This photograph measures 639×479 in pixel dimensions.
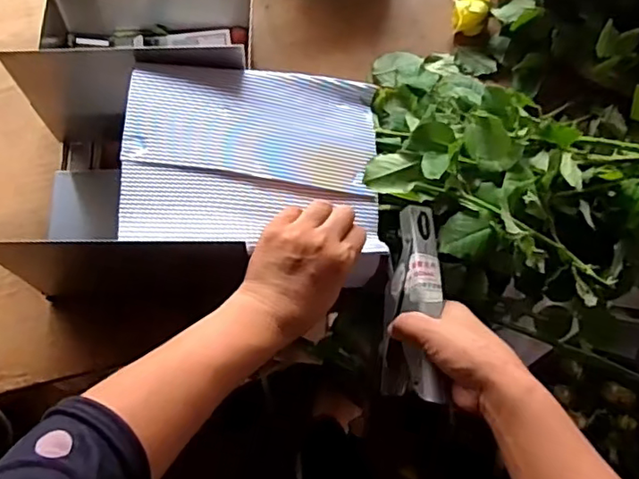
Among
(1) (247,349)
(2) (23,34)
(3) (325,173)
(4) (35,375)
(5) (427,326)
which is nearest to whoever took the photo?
(1) (247,349)

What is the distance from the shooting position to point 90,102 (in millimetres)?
578

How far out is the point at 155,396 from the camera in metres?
0.332

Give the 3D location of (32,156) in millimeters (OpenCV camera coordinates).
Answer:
(-312, -90, 616)

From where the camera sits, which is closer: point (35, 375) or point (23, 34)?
point (35, 375)

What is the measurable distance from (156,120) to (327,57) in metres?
0.284

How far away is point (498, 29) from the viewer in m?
0.672

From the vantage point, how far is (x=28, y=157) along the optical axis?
2.013 ft

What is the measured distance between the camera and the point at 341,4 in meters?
0.699

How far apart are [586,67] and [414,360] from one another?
0.402 m

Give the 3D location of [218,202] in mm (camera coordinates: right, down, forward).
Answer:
(-79, -29, 454)

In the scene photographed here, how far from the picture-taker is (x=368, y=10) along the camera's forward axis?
0.694 metres

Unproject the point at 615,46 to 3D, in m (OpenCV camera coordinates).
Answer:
(0.306, -0.201, 0.627)

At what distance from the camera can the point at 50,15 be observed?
581 mm

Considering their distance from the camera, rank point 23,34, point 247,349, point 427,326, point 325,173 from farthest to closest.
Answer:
point 23,34 > point 325,173 > point 427,326 > point 247,349

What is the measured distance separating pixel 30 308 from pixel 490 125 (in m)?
0.446

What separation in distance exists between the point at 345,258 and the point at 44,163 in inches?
15.17

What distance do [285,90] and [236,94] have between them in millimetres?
42

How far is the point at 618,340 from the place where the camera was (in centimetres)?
118.0

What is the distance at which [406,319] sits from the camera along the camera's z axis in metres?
0.433

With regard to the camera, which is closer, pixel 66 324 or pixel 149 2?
pixel 66 324

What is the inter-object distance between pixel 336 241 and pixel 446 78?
30.5 cm

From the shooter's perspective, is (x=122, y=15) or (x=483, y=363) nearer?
(x=483, y=363)
